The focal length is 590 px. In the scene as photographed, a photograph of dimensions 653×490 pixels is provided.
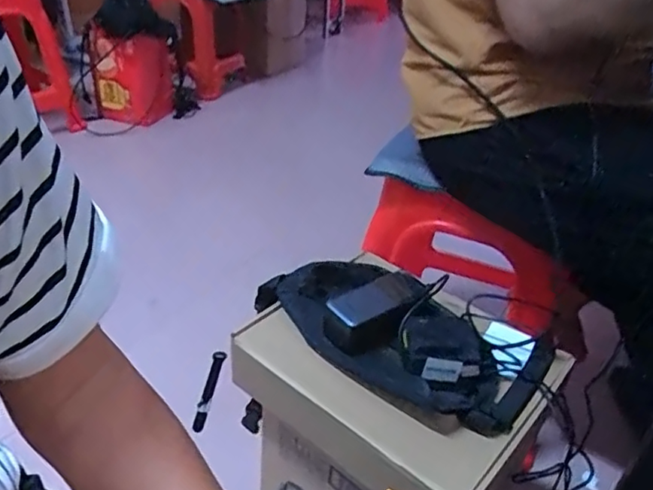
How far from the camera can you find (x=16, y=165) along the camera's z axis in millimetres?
245

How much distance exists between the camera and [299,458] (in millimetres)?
749

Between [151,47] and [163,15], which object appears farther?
[163,15]

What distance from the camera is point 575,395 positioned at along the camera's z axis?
2.725 ft

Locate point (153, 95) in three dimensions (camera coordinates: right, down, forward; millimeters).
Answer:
(-633, -543, 2138)

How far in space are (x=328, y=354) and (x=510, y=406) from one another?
211 mm

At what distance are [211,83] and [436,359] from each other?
203.7 centimetres

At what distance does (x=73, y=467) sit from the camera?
0.32 m

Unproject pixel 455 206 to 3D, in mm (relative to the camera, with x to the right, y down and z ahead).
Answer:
(188, -56, 853)

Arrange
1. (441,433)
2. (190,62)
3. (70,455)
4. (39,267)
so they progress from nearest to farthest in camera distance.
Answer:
(39,267)
(70,455)
(441,433)
(190,62)

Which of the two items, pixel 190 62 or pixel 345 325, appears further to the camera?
pixel 190 62

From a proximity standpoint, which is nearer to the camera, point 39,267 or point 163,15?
point 39,267

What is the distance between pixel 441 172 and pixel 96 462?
2.173 ft

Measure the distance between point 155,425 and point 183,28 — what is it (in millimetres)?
2337

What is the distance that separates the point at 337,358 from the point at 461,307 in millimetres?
203

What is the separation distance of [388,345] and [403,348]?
0.058 ft

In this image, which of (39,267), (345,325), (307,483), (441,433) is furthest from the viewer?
(307,483)

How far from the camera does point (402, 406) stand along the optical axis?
0.63 metres

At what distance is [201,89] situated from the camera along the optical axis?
2422 millimetres

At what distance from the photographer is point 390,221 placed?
1001mm

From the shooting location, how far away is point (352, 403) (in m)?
0.64

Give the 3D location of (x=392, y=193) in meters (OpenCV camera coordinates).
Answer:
(0.107, -0.084, 0.948)

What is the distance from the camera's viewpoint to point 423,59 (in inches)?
31.59
